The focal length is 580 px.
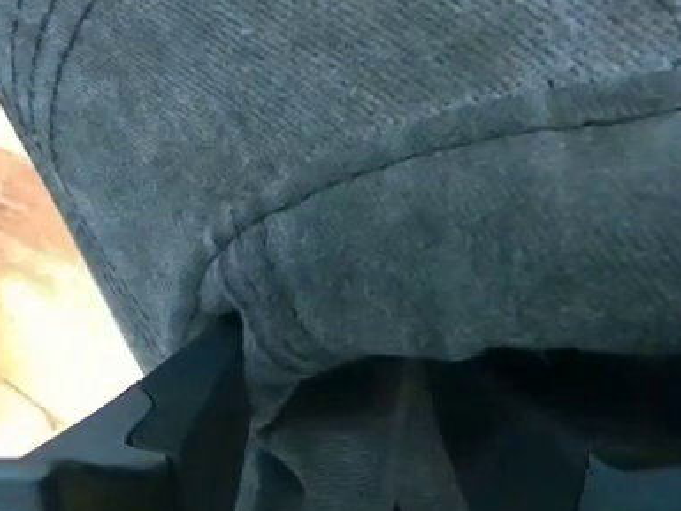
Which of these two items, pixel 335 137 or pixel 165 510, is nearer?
pixel 165 510

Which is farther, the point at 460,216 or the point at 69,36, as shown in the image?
the point at 69,36

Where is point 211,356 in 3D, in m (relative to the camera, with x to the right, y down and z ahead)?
(-0.019, 0.014, 0.082)

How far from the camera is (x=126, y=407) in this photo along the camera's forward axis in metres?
0.07

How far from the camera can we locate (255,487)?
0.344 feet

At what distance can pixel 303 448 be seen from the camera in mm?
100

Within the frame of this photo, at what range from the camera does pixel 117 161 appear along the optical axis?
0.335ft

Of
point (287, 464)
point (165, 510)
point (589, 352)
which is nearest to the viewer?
point (165, 510)

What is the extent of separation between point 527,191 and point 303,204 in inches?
1.18

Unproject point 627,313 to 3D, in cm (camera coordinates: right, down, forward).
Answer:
(3.3, 0.7, 6.8)

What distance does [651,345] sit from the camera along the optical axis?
69 millimetres

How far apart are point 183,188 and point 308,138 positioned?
0.087 ft

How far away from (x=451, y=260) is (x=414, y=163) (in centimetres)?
1.3

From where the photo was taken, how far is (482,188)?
0.233ft

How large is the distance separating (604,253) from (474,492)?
0.04m

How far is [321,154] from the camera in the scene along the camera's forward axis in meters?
0.08

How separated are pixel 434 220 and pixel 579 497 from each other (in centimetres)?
3.5

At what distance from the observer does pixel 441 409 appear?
0.330 ft

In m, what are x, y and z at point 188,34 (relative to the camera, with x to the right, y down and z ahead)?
(-0.024, -0.034, 0.086)

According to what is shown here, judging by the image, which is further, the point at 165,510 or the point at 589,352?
the point at 589,352

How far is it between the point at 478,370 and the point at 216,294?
4.2 centimetres

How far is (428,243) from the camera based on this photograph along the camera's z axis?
0.07m

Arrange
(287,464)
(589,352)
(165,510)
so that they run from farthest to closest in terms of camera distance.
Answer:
(287,464)
(589,352)
(165,510)
